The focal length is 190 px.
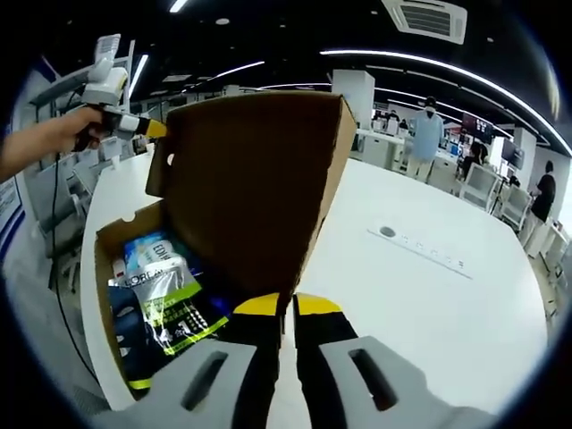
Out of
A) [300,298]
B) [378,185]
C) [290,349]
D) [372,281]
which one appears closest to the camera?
[300,298]

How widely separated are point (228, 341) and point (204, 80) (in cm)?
704.3

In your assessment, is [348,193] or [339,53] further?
[339,53]

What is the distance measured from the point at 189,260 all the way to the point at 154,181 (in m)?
0.158

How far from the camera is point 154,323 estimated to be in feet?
0.405

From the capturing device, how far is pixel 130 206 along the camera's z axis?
0.444 m

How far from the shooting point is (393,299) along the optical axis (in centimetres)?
23.5

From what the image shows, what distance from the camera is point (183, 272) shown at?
0.203 metres

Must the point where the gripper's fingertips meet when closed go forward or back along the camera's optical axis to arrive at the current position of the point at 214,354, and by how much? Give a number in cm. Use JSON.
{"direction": "back", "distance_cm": 7.7}

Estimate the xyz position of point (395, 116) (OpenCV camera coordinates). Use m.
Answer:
(2.962, -2.589, 4.044)

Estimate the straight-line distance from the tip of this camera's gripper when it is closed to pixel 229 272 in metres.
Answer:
0.095

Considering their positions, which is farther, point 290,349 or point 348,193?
point 348,193

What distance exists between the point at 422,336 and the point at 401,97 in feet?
23.053

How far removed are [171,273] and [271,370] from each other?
20.5 cm

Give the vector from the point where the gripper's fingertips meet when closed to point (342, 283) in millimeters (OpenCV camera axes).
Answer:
(76, 57, 142)

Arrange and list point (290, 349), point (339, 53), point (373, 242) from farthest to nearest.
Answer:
point (339, 53) > point (373, 242) > point (290, 349)

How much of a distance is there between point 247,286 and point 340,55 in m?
5.211

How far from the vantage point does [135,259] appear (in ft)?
0.742

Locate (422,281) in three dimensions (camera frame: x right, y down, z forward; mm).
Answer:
(244, 126, 259)

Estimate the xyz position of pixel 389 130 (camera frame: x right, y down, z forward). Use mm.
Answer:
(2708, -2156, 4123)

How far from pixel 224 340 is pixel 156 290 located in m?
0.165

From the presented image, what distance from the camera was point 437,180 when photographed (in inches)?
80.73

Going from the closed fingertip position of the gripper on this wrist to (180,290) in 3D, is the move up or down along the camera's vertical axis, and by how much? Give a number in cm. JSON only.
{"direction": "down", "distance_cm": 3.3}

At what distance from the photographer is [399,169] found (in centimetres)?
242.5

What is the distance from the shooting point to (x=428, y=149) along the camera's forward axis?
1696mm

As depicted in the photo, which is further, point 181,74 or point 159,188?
point 181,74

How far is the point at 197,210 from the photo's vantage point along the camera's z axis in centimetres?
21.6
